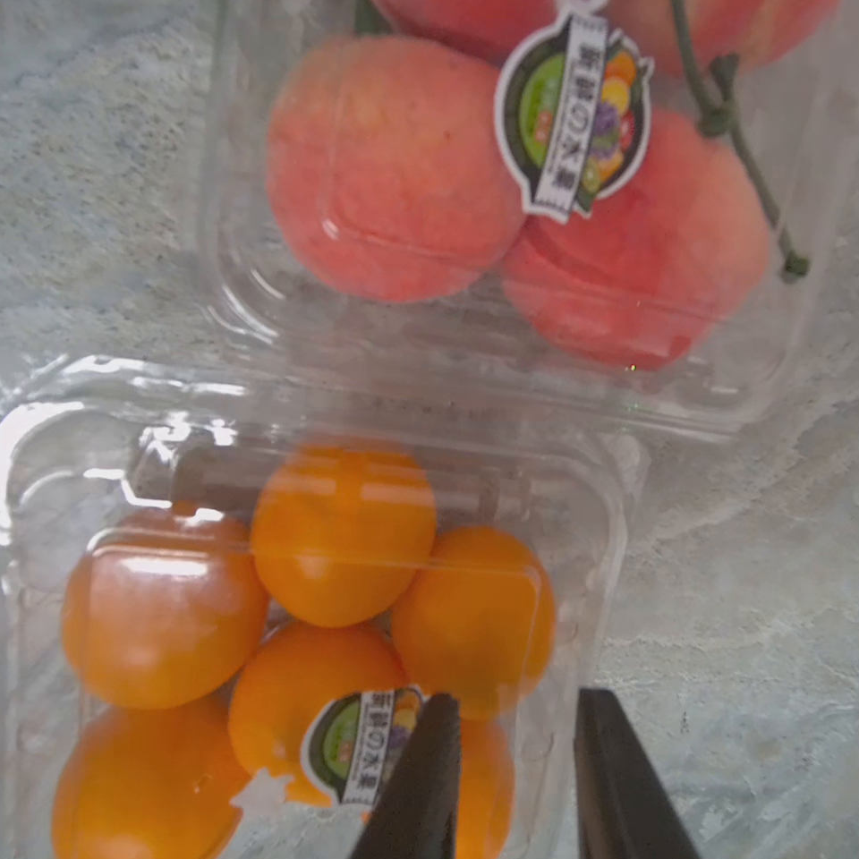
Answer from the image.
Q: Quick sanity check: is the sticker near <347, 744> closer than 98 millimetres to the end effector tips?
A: yes
